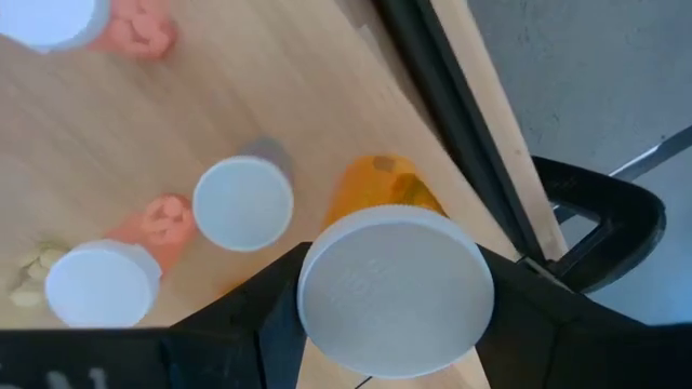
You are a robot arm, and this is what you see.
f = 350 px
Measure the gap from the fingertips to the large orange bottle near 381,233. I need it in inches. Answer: About 1.4 inches
